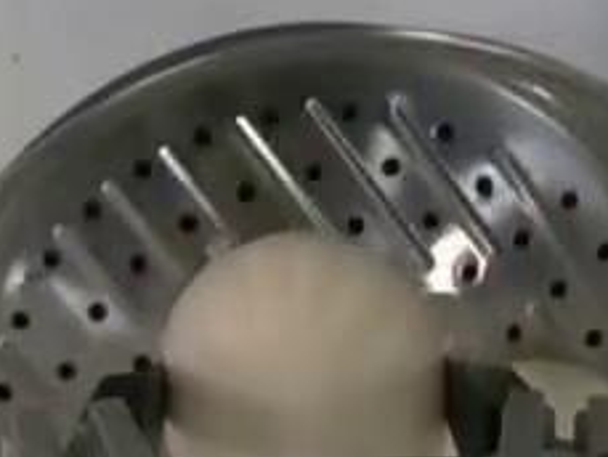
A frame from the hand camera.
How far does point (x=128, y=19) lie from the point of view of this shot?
43.4 cm
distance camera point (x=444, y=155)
31.5 cm
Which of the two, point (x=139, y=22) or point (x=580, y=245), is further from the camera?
point (x=139, y=22)
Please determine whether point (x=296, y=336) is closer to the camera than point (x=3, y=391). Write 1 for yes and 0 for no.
1
